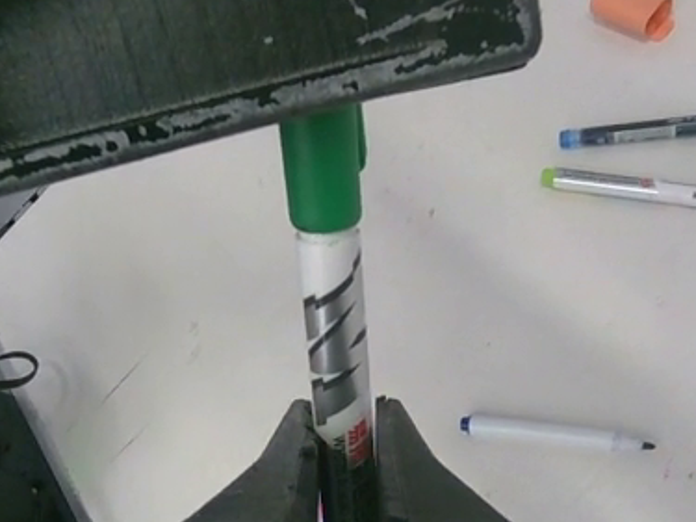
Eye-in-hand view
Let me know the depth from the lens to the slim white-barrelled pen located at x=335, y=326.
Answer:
approximately 110 mm
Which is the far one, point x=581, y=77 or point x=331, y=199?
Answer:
point x=581, y=77
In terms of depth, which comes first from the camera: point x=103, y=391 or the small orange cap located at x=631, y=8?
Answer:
the small orange cap located at x=631, y=8
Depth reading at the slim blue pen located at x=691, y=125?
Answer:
approximately 361 mm
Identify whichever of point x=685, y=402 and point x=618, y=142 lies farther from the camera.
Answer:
point x=618, y=142
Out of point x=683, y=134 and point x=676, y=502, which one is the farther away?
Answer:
point x=683, y=134
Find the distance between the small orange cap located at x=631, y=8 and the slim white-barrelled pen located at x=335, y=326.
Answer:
approximately 356 mm
